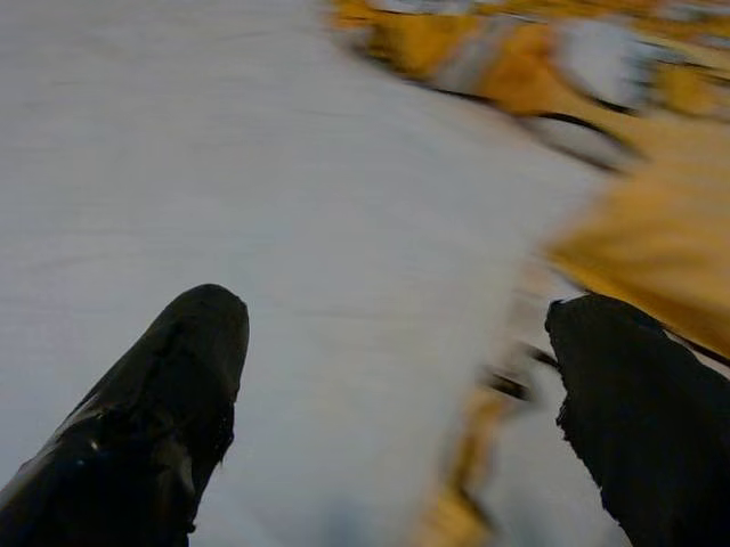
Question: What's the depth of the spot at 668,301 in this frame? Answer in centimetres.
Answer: 23.5

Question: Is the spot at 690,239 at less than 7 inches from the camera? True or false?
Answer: False.

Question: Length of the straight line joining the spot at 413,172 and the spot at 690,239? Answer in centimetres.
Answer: 19.1

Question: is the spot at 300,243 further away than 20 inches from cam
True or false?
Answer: False.

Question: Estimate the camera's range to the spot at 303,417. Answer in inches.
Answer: 8.9

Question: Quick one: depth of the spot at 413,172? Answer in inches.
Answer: 14.3

